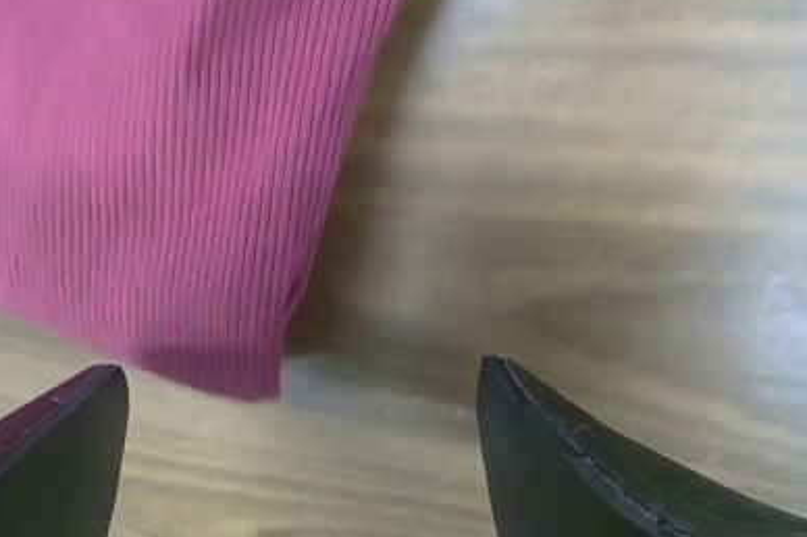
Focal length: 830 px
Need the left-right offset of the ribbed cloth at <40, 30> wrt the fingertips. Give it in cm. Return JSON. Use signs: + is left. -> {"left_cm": 4.8}
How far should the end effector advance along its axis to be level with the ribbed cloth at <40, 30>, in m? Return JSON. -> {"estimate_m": 0.051}
